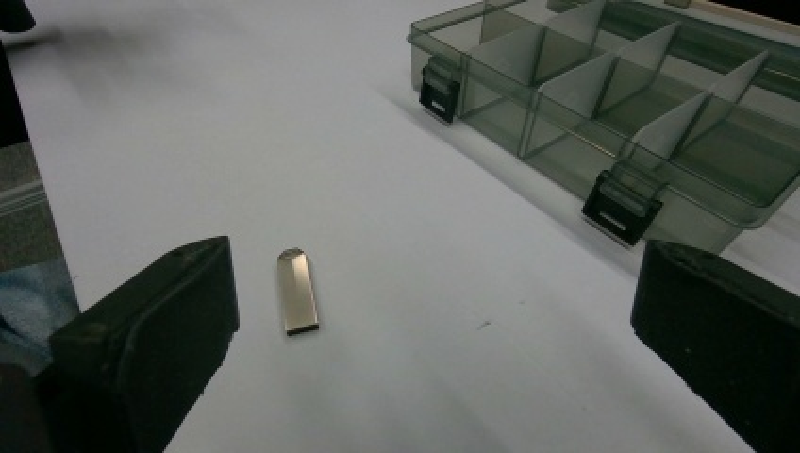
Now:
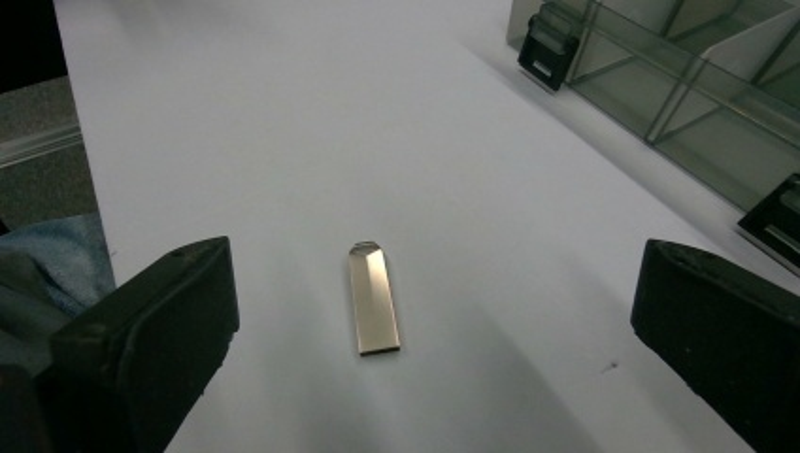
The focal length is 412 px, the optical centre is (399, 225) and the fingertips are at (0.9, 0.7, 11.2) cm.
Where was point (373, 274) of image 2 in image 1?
[297, 272]
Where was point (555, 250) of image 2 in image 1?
[445, 243]
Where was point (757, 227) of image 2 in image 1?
[594, 213]
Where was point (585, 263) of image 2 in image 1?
[468, 251]
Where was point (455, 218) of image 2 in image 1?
[366, 226]
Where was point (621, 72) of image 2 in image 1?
[502, 107]
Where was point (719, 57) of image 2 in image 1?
[552, 91]
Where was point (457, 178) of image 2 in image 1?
[369, 195]
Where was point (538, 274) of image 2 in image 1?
[431, 262]
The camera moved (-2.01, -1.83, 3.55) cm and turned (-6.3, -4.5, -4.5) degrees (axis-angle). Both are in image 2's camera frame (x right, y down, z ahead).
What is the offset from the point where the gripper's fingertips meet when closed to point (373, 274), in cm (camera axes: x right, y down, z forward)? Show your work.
Match in image 1: (297, 272)
Lens distortion: small
Without the rotation = (297, 272) rotated by (6.3, 4.5, 4.5) degrees = (330, 219)
Parallax in y = 219 - 274 = -55 px
Pixels from centre = 219 - 225 = -6 px
Depth = (focal length * move down - pixels from centre * move ahead) / parallax = (412 * (-1.83) - (-6) * 3.55) / (-55) = (-753.96 - (-21.3)) / (-55) = -732.66 / (-55) = 13.3 cm
Right of the camera = (x - centre x) * depth / focal length = (373 - 399) * 13.3 / 412 = -0.8 cm
Down from the camera = (y - centre y) * depth / focal length = (274 - 225) * 13.3 / 412 = 1.6 cm
From the fingertips = (right, down, depth) - fingertips = (-0.8, 1.6, 13.3) - (0.9, 0.7, 11.2) = (-1.7, 0.9, 2.1) cm
Would closing now pinch that exact spot? no
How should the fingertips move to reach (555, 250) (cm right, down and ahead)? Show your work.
Match in image 1: (445, 243)
Lens distortion: small
Without the rotation = (445, 243) rotated by (6.3, 4.5, 4.5) degrees = (478, 203)
Parallax in x = 478 - 555 = -77 px
Pixels from centre = 478 - 399 = 79 px
Depth = (focal length * move right - pixels from centre * move ahead) / parallax = (412 * (-2.01) - 79 * 3.55) / (-77) = (-828.12 - 280.45) / (-77) = -1108.57 / (-77) = 14.4 cm
Right of the camera = (x - centre x) * depth / focal length = (555 - 399) * 14.4 / 412 = 5.5 cm
Down from the camera = (y - centre y) * depth / focal length = (250 - 225) * 14.4 / 412 = 0.9 cm
From the fingertips = (right, down, depth) - fingertips = (5.5, 0.9, 14.4) - (0.9, 0.7, 11.2) = (4.6, 0.2, 3.2) cm
Would closing now pinch that exact spot? no
